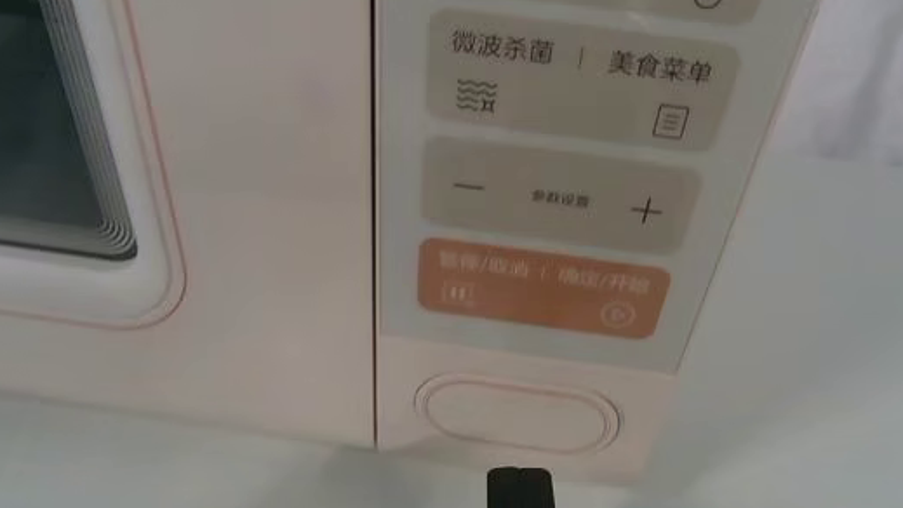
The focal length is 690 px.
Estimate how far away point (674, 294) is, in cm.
16.3
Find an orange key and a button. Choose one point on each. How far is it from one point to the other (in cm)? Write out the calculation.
Orange key: at (543, 293), depth ≈ 16.6 cm
Button: at (517, 416), depth ≈ 19.5 cm
Difference in the image plane ≈ 3.7 cm
Depth difference = 19.5 - 16.6 = 2.9 cm
Distance = sqrt(difference in the image plane^2 + depth difference^2) = sqrt(3.7^2 + 2.9^2) = 4.7 cm
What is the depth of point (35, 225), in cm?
18.0
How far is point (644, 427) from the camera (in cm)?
19.4
